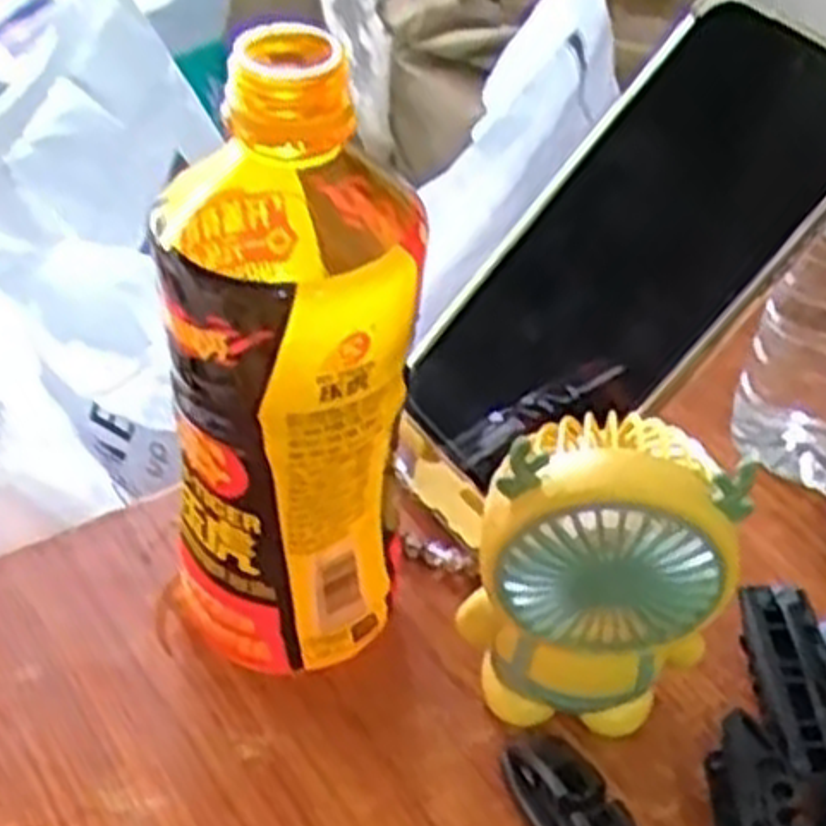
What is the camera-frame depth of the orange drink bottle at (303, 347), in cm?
35.3
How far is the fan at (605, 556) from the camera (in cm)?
35.0
